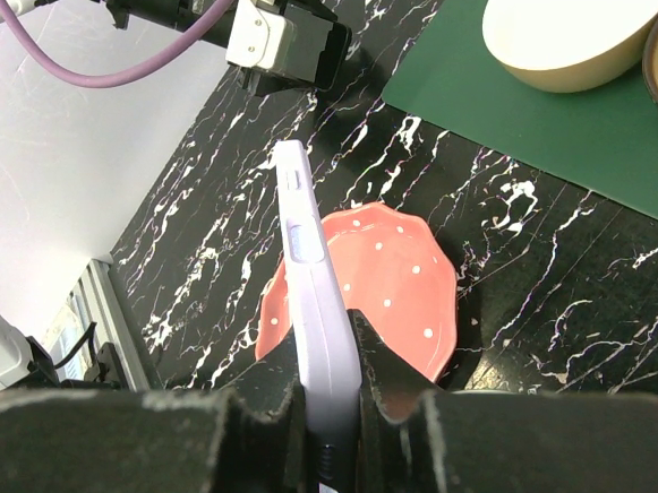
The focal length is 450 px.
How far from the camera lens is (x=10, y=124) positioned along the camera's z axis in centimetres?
61.7

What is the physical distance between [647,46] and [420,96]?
198mm

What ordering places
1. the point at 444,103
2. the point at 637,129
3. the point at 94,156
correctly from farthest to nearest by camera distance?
the point at 94,156, the point at 444,103, the point at 637,129

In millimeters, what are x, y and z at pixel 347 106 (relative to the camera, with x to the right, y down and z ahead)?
(20, -149, 477)

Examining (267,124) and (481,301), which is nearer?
(481,301)

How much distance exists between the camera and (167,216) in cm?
64.9

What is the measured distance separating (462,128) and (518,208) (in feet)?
0.30

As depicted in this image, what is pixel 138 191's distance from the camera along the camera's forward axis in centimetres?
75.3

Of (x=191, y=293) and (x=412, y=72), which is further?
(x=191, y=293)

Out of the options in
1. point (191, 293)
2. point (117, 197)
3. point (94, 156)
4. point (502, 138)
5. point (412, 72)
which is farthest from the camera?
point (117, 197)

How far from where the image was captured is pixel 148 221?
681mm

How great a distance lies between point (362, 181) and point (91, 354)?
474 mm

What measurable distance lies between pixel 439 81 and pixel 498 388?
0.889 ft

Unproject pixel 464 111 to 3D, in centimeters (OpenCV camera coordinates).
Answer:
(11.5, -11.4, 37.5)

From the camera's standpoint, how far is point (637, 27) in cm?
24.3

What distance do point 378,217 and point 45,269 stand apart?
0.63m

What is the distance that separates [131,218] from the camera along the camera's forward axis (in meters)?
0.73

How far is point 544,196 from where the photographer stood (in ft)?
1.01

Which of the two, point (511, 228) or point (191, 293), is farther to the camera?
point (191, 293)

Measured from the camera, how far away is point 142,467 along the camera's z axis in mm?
30

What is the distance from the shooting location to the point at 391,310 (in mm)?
344

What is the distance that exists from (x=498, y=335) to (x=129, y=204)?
2.166ft

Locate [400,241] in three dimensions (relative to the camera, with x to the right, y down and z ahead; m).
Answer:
(0.058, -0.004, 0.361)
